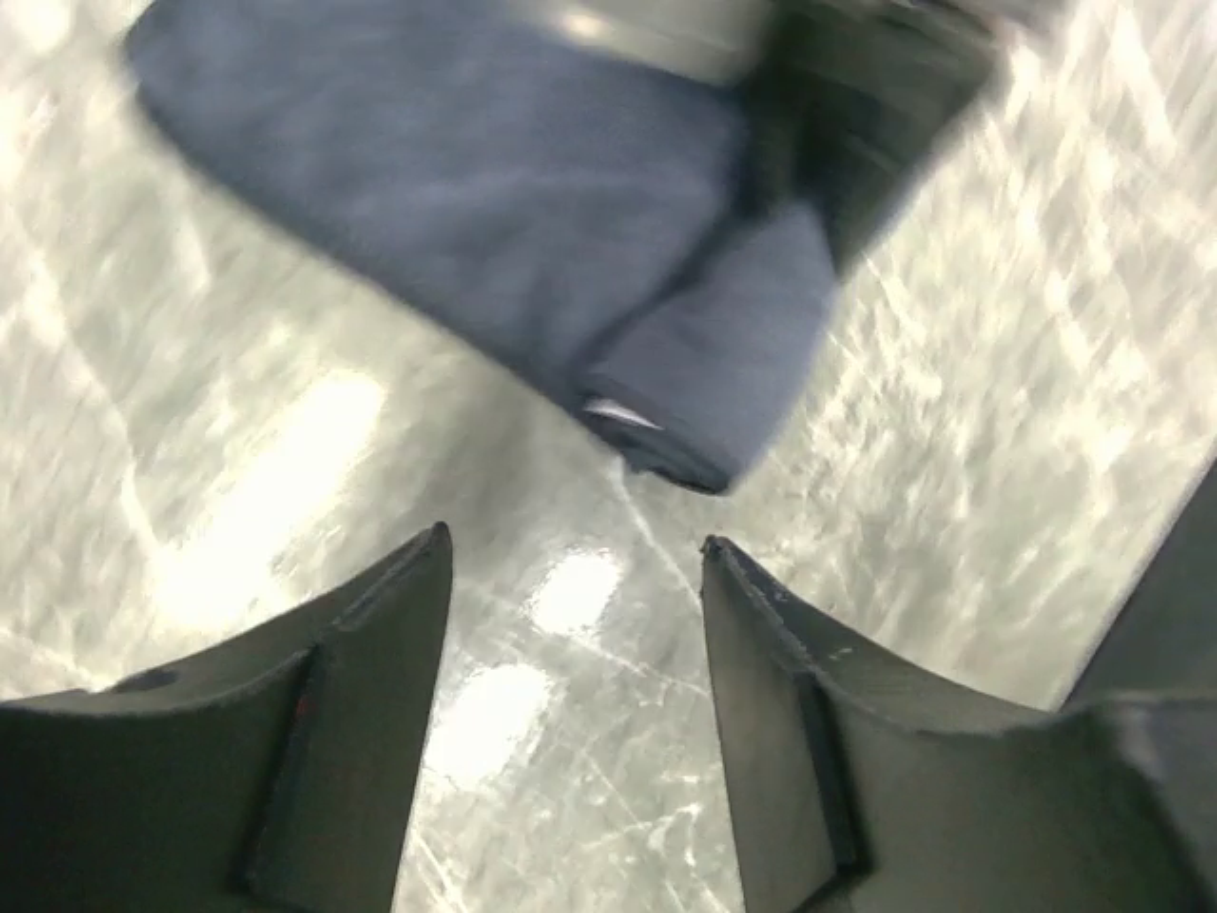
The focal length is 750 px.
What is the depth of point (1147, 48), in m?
0.317
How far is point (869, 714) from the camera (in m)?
0.063
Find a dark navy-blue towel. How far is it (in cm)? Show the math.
Location: (525, 185)
Endpoints: (405, 303), (577, 52)
Apparent size = √((577 − 405)² + (303 − 52)²) = 304 px
Physical size ≈ 10.8 cm
Depth = focal length × physical size ÷ apparent size = 750 × 10.8 ÷ 304 = 26.6 cm
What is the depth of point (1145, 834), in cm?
3.3
